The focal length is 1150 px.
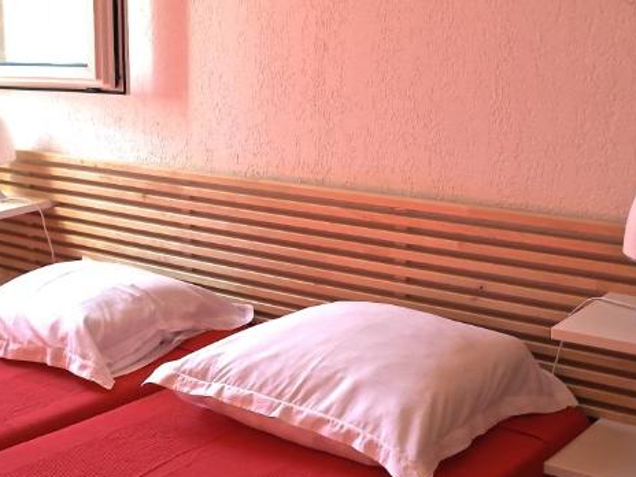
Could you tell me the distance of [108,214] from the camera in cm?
341

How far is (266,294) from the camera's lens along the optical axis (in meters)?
3.08

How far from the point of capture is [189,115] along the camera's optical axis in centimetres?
320

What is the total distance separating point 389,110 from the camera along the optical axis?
9.23 feet

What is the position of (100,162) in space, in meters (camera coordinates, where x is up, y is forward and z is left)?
(0.22, 3.39, 0.64)

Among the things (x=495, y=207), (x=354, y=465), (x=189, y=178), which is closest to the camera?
(x=354, y=465)

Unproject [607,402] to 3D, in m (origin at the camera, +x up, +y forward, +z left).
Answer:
(-0.37, 2.55, -0.65)

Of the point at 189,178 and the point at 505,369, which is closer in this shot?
the point at 505,369

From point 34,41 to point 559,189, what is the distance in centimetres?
162

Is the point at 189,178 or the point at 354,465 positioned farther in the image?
the point at 189,178

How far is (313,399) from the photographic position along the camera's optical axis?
2317 mm

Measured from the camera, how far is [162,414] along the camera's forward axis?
2526 millimetres

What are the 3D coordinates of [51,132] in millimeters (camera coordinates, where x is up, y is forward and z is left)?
(324, 3534, 816)

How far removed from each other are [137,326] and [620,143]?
125cm

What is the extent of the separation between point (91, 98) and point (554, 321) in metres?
1.58

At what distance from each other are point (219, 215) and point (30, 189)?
0.77 metres

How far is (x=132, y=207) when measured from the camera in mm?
3339

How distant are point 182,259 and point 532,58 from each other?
3.93 ft

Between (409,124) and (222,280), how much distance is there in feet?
2.41

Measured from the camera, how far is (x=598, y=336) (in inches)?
88.7

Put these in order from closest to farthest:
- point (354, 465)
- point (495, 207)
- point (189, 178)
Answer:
point (354, 465) → point (495, 207) → point (189, 178)

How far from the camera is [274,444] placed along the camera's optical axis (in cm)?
236

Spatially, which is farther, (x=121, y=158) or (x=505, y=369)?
(x=121, y=158)
